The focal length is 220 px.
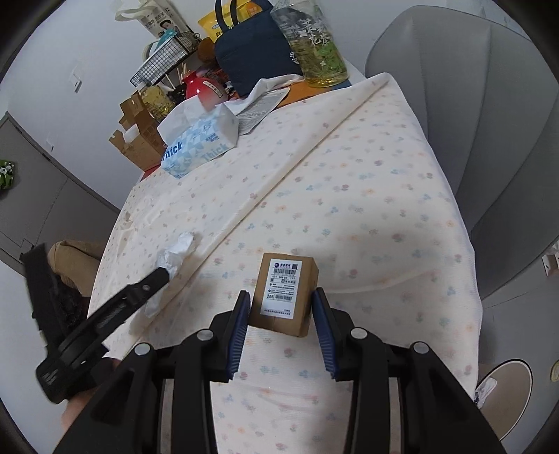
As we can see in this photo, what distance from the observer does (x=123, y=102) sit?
0.305 m

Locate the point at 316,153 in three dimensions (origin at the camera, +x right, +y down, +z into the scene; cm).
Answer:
(4.3, -10.2, 24.0)

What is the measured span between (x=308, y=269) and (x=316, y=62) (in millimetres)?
373

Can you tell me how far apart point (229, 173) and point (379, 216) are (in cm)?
19.4

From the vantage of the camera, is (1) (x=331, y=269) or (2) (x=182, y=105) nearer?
(1) (x=331, y=269)

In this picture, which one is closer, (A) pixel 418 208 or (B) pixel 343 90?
(A) pixel 418 208

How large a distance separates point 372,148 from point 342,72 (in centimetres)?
23.0

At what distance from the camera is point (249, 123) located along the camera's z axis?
0.353 metres

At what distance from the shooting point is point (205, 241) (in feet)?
0.787

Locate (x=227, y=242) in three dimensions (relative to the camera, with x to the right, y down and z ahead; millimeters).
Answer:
(-58, 3, 233)

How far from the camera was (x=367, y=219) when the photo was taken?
17.4 cm

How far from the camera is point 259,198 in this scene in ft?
0.772

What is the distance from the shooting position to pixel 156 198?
0.349 metres

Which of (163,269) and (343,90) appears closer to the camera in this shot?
(163,269)

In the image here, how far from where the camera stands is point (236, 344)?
0.081 metres

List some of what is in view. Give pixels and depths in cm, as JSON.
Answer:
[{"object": "small brown cardboard box", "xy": [285, 291], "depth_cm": 11.2}]

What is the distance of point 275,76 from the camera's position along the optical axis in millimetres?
370

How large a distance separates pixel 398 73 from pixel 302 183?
1.118 feet
